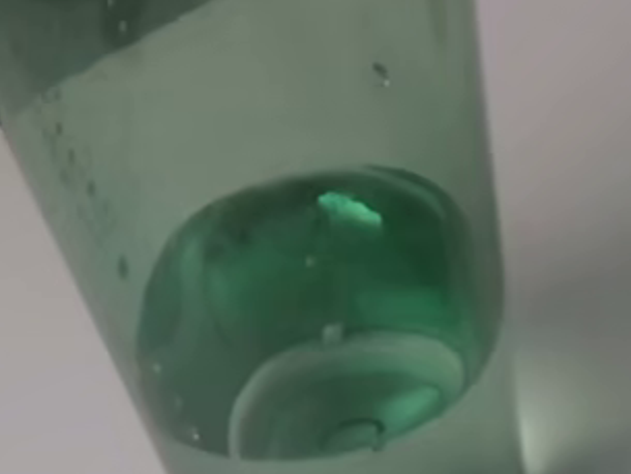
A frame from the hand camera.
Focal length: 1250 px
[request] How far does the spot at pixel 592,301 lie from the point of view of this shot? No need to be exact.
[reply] 28 centimetres
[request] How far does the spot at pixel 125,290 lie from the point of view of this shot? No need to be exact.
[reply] 15 centimetres
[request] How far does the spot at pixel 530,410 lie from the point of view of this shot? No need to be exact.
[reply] 26 centimetres
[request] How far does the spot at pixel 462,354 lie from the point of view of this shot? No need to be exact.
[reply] 18 centimetres
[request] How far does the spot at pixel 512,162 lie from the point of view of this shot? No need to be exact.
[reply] 32 centimetres
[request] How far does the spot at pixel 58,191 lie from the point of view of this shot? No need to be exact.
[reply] 15 centimetres
